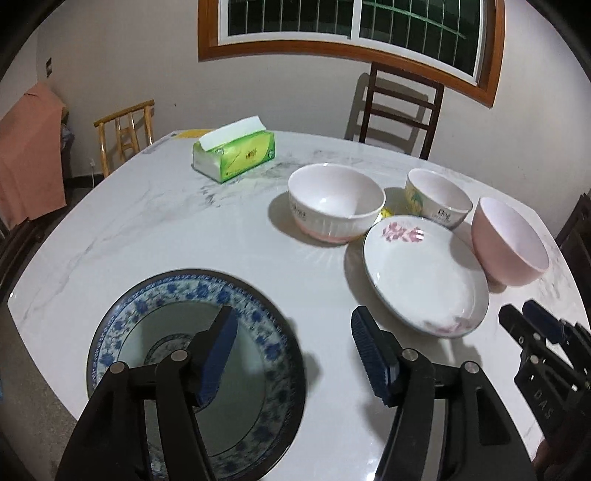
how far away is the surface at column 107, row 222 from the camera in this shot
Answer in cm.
29.1 centimeters

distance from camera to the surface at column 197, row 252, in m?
0.255 meters

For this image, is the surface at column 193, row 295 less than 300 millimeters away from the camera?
yes

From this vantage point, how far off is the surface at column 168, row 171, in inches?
15.7 inches

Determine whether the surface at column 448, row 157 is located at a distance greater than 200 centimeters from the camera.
no

